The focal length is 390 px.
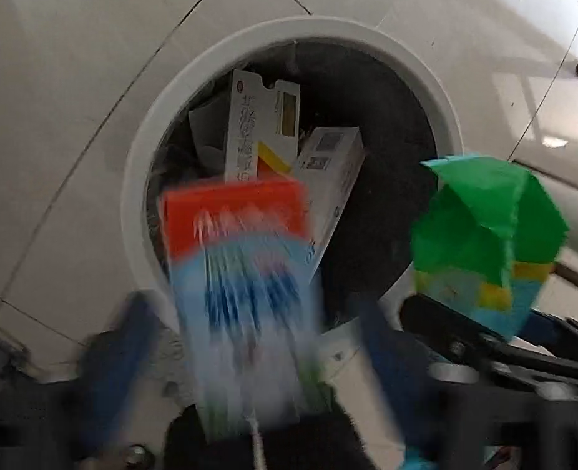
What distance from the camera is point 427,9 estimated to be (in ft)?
1.584

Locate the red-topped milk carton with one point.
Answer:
(243,272)

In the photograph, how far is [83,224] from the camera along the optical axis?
455 millimetres

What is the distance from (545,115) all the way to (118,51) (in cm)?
80.1

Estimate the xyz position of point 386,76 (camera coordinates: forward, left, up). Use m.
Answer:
(0.245, -0.070, 0.108)

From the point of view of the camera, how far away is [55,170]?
0.412 metres

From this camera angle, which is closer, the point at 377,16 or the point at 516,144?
the point at 377,16

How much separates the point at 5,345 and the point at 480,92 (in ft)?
2.904

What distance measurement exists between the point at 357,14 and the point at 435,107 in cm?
30.5

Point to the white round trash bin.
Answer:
(145, 169)

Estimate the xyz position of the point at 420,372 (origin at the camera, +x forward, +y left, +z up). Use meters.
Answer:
(0.093, -0.035, -0.036)

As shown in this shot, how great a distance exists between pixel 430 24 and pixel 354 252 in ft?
1.296

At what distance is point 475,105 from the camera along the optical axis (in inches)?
22.90

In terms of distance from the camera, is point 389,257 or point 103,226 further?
point 103,226

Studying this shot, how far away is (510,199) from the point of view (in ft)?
0.464

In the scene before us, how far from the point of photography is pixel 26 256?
444mm

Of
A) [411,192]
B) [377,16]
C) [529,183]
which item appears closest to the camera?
[529,183]

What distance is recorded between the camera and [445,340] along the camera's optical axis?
0.156m

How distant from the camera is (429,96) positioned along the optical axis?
23.1 centimetres
